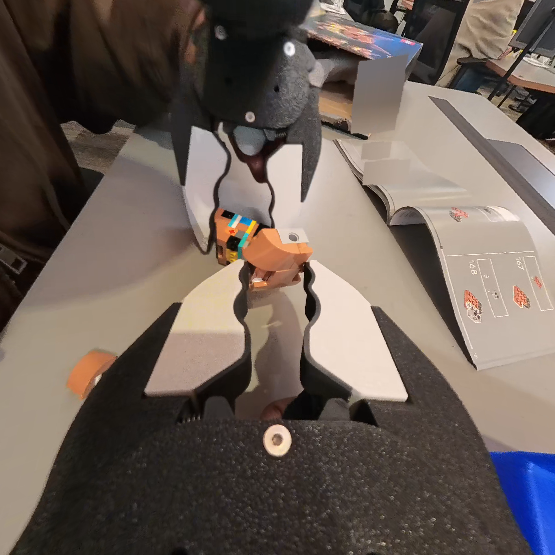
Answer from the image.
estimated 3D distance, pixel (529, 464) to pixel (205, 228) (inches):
9.1
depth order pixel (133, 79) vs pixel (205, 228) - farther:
pixel (133, 79)
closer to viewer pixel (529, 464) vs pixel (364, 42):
pixel (529, 464)
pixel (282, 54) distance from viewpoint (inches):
5.5
